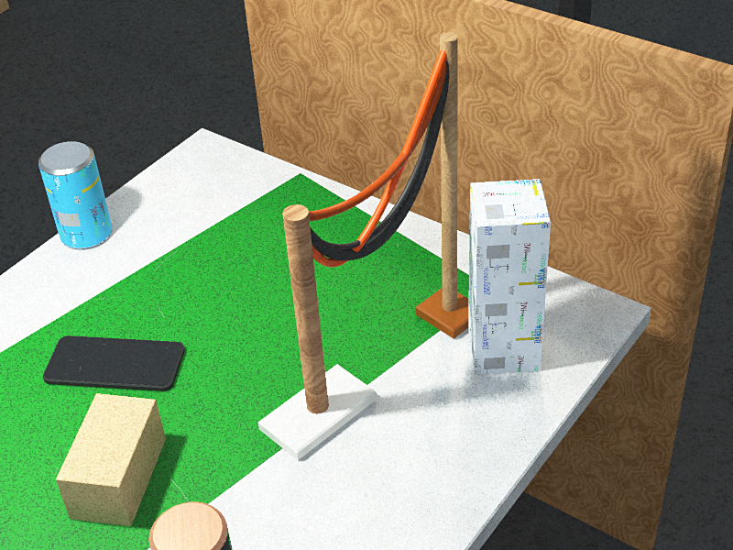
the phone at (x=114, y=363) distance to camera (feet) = 4
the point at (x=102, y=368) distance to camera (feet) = 4
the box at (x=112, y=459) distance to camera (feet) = 4
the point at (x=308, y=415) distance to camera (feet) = 4
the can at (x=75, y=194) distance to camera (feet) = 5
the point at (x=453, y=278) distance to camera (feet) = 4
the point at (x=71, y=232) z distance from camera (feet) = 5
